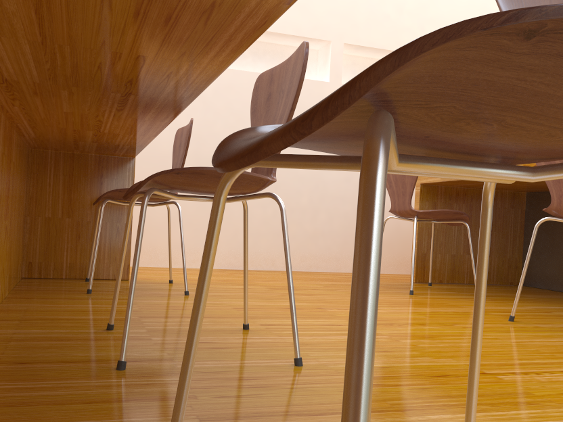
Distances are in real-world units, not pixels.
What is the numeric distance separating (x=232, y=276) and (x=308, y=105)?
1256 mm

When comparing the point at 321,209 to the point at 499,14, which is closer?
the point at 499,14

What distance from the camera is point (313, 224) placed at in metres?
3.80

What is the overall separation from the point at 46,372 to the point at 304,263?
109 inches

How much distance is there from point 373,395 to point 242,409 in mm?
252

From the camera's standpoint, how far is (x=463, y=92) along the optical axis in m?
0.31

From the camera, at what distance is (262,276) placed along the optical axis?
10.6ft

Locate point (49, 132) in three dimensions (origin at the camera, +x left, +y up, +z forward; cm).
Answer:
(79, 26, 202)

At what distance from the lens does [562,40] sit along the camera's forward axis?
274mm

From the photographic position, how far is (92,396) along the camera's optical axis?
943mm

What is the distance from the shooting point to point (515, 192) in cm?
360

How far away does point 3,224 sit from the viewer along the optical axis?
182 cm

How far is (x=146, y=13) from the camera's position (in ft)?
2.60

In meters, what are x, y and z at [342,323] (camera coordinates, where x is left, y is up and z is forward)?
(-0.18, -0.34, 1.81)

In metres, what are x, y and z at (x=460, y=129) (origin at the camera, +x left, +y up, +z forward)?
(-0.11, 0.05, 0.37)

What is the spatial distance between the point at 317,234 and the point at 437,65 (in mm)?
3538

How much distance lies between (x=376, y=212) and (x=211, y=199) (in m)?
1.13

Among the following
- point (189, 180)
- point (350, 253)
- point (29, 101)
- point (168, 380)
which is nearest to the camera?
point (168, 380)

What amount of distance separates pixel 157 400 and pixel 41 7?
1.97 ft

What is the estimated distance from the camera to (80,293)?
7.12 ft

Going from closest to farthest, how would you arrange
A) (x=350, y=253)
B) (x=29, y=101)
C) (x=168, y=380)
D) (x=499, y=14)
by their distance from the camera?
(x=499, y=14) < (x=168, y=380) < (x=29, y=101) < (x=350, y=253)

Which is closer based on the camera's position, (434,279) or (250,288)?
(250,288)

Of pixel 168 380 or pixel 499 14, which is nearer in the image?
pixel 499 14
